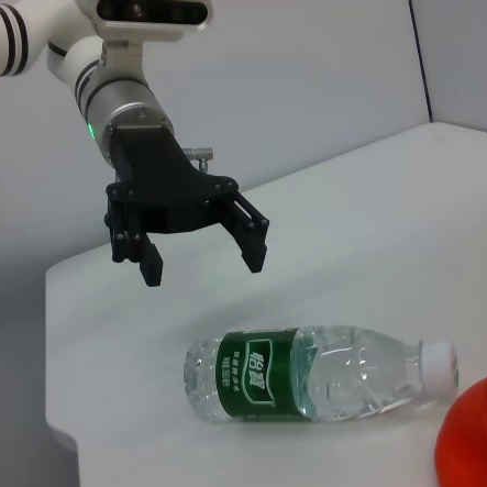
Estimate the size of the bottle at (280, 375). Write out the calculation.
Real span ≈ 18.0 cm
Edge pixels: (184, 379), (456, 369)
Apparent span = √((456 - 184)² + (379 - 369)²) = 272 px
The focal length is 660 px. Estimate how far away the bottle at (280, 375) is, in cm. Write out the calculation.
Distance from the camera = focal length × real span / apparent span = 660 × 18.0 / 272 = 43.7 cm
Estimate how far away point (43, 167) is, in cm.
85.5
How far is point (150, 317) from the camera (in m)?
0.669
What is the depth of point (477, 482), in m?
0.334
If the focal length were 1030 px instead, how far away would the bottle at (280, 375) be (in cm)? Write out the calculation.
Distance from the camera = focal length × real span / apparent span = 1030 × 18.0 / 272 = 68.2 cm
